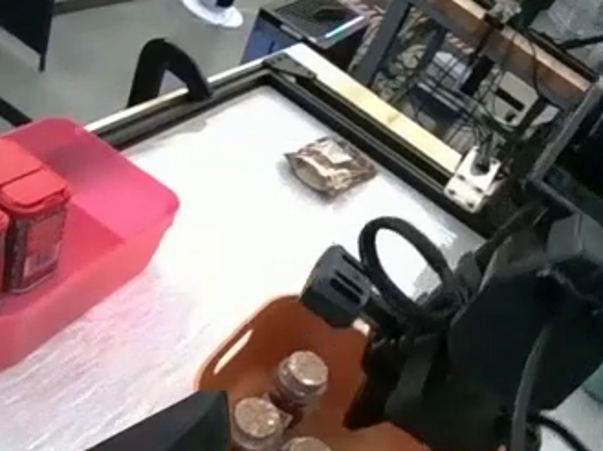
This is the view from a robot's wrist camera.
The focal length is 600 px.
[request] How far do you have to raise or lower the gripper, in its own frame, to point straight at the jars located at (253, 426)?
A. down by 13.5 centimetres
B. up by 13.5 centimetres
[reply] A.
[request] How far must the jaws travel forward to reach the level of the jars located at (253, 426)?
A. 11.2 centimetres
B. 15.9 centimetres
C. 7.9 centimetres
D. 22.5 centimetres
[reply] D.
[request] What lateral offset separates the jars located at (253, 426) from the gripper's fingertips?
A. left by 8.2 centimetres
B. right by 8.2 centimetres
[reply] A.
